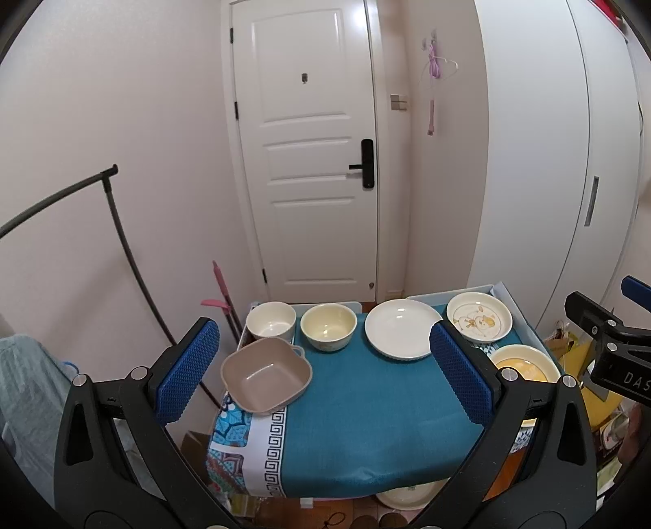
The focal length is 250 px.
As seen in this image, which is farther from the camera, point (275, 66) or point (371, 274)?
point (371, 274)

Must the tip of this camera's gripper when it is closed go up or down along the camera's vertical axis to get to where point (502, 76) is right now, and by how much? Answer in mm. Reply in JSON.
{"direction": "up", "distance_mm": 452}

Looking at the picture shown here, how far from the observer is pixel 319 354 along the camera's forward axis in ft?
1.64

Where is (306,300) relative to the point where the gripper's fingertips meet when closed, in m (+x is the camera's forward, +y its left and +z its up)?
(1.546, 0.125, -0.261)

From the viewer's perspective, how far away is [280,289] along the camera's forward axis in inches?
64.77

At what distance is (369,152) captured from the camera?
3.825 ft

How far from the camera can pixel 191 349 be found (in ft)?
0.27

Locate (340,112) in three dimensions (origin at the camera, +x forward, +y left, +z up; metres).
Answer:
(1.072, -0.076, 0.697)

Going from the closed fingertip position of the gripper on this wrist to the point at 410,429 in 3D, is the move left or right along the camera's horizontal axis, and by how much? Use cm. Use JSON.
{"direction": "right", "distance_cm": 14.2}

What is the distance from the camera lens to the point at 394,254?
145.5 centimetres

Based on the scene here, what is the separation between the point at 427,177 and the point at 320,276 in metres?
0.90

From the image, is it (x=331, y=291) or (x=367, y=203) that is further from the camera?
(x=331, y=291)

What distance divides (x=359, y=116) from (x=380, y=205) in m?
0.48

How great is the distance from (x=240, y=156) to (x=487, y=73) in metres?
1.17

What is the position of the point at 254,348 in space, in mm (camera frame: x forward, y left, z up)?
(457, 137, -181)

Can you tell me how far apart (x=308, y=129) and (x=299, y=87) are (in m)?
0.23

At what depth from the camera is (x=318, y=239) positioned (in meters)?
1.45

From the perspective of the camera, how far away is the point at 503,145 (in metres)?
0.44

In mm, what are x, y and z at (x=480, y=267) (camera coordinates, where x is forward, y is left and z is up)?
(626, -450, -34)

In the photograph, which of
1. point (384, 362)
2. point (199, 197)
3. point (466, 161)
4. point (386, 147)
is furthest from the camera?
point (386, 147)

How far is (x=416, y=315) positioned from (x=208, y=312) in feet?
2.81

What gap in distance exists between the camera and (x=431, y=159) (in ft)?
2.88

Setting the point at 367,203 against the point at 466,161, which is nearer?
the point at 466,161

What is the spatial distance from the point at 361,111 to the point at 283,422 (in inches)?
48.65

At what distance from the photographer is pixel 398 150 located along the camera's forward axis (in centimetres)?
115.0

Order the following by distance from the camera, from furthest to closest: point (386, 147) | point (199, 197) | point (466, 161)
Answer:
point (386, 147)
point (199, 197)
point (466, 161)

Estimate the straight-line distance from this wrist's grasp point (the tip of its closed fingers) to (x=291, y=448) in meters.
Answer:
0.33
